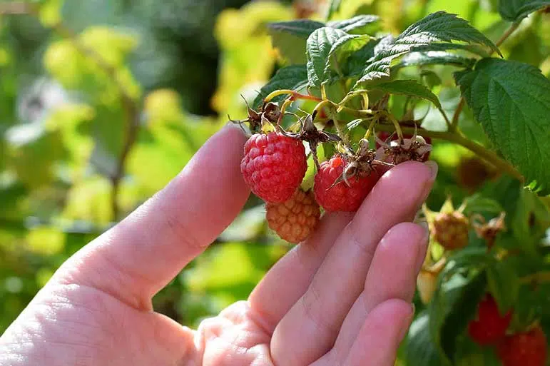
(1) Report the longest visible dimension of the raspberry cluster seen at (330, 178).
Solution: ~56 mm
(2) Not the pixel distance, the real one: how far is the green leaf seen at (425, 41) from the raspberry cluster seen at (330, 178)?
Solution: ~51 mm
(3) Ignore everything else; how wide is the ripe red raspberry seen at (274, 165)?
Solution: ~20 mm
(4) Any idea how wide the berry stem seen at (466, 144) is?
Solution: ~3 mm
